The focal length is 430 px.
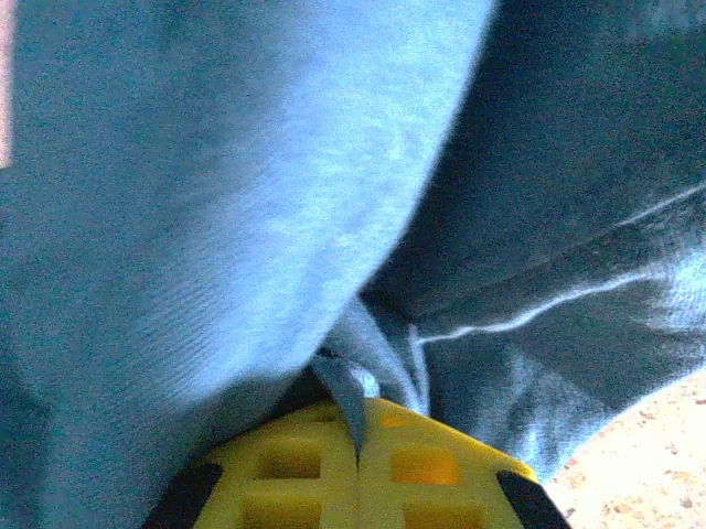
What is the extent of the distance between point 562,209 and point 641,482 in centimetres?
8.7

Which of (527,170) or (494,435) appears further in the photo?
(494,435)

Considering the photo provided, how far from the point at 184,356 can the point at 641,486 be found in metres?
0.126

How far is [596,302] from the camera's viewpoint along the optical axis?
98mm

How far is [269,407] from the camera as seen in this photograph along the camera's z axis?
0.237 ft

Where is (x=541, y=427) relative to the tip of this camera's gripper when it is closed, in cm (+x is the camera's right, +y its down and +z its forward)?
(4.5, 0.6, 1.2)

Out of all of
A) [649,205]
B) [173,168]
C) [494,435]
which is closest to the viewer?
[173,168]

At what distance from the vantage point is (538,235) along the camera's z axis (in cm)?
8.4

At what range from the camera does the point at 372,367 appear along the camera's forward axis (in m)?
0.087

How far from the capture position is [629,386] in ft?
0.337

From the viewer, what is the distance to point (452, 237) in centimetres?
9.0

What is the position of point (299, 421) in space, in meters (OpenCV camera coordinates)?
(-0.010, 0.028, 0.077)

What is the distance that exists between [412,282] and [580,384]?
0.170ft

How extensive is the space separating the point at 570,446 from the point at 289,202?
3.77 inches

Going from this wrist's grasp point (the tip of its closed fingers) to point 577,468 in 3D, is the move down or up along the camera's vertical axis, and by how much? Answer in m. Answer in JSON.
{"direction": "down", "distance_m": 0.024}

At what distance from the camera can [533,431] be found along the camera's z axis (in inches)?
4.15

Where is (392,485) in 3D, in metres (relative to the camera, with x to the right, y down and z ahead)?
(0.005, 0.031, 0.059)

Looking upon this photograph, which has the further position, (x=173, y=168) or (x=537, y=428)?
(x=537, y=428)

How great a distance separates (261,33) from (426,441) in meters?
0.064

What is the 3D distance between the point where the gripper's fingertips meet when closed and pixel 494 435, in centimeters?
3.7

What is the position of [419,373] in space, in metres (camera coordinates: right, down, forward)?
(0.015, 0.025, 0.100)

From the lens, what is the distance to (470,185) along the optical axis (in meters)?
0.088

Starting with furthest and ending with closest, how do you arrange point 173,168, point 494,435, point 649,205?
point 494,435, point 649,205, point 173,168

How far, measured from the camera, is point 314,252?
0.201 feet

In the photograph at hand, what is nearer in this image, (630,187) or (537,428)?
(630,187)

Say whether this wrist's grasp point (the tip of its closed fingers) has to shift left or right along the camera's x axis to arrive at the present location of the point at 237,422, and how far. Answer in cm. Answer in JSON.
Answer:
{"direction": "left", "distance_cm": 2.0}

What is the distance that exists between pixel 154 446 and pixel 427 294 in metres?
0.060
